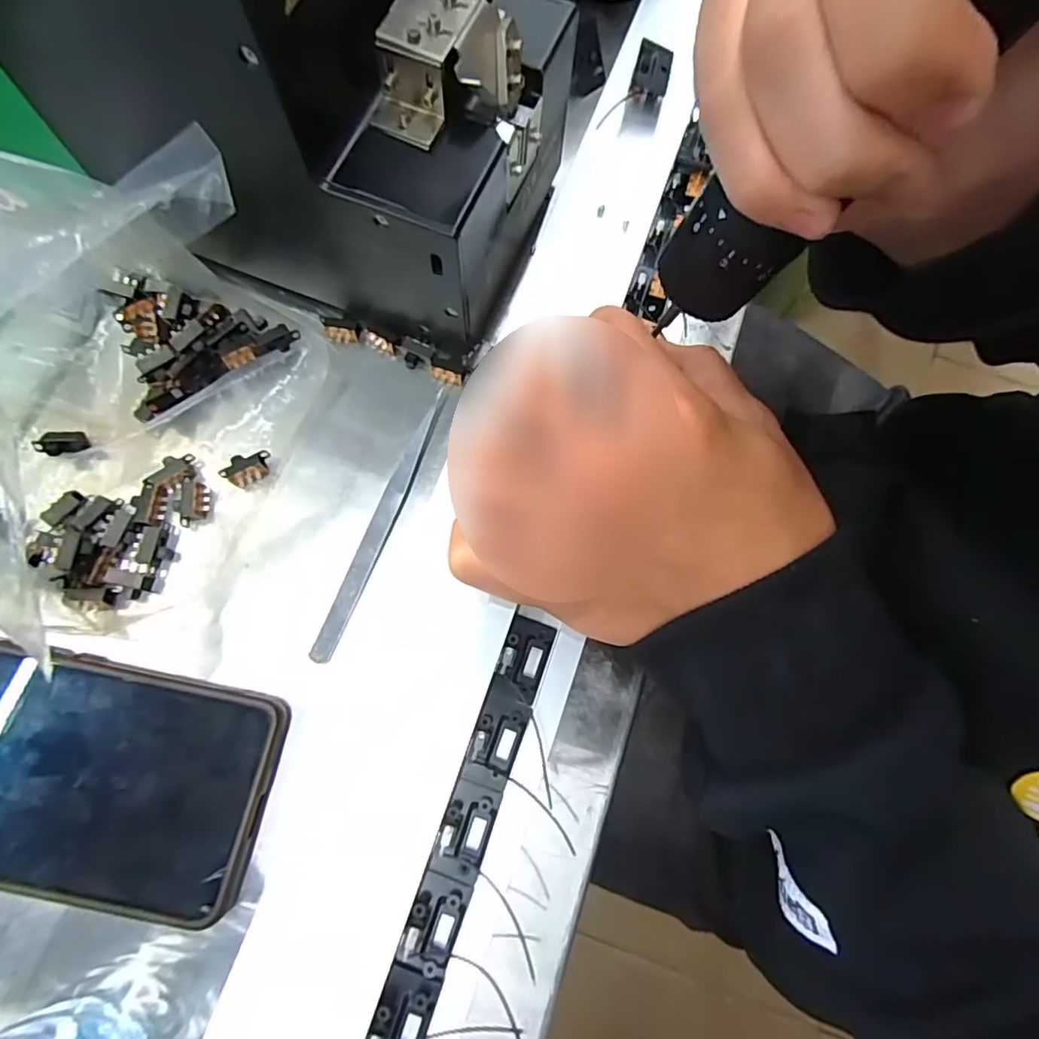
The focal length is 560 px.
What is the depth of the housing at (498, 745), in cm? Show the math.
Edges: (513, 701), (484, 786)
True span parallel to the image plane ≈ 3.1 cm
Span in pixels = √((513 - 484)² + (786 - 701)²) = 90 px
Distance from the camera = focal length · true span / span in pixels = 560 · 3.1 / 90 = 19.3 cm
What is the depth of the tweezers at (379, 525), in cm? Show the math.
Edges: (445, 389), (316, 663)
True span parallel to the image plane ≈ 13.3 cm
Span in pixels = √((445 - 316)² + (663 - 389)²) = 303 px
Distance from the camera = focal length · true span / span in pixels = 560 · 13.3 / 303 = 24.6 cm
